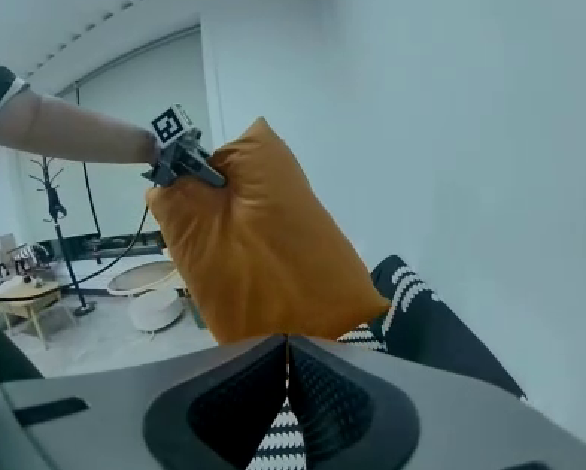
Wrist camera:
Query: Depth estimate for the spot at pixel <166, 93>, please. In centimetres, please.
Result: approximately 165.7 centimetres
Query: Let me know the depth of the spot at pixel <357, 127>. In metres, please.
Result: approximately 1.212 metres
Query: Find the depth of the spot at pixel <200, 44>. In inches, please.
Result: approximately 60.0 inches
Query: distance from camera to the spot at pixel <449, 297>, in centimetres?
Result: approximately 54.2 centimetres
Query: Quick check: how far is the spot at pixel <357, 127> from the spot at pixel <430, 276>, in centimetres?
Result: approximately 94.7 centimetres
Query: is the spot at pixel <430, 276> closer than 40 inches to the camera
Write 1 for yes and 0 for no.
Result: 1
